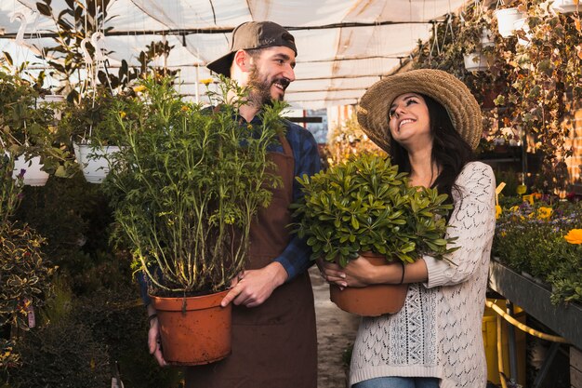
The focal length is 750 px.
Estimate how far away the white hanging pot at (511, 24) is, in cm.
444.1
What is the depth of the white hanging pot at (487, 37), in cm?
522.3
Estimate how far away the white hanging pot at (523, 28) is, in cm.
432.8
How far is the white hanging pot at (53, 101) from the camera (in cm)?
352.1
